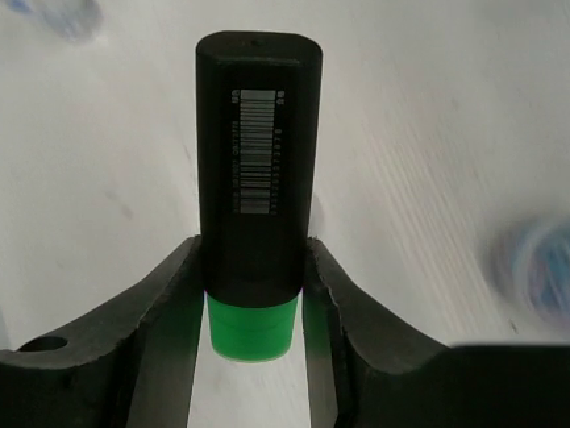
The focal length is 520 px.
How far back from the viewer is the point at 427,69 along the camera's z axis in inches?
11.64

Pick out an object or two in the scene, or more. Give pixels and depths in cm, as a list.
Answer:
- black marker [254, 154]: 11.2 cm

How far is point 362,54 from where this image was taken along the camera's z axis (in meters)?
0.302

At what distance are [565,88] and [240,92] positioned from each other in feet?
0.809

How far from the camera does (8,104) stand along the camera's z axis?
0.344 metres

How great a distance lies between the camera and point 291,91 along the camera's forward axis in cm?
10.4

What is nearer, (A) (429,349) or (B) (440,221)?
(A) (429,349)

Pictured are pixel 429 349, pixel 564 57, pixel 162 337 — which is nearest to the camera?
pixel 429 349

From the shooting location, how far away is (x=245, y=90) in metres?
0.104

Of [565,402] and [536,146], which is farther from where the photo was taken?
[536,146]

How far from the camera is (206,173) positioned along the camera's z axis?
11.8cm

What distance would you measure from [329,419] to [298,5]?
271mm

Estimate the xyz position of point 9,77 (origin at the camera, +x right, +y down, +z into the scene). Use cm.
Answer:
(-18.8, -9.3, 34.4)

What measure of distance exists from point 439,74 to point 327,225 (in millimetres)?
109

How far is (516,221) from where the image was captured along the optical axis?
28.8 cm

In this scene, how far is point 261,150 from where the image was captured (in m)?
0.112

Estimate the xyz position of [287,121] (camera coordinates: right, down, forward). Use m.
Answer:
(0.001, -0.019, 0.108)

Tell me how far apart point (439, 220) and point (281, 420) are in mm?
150
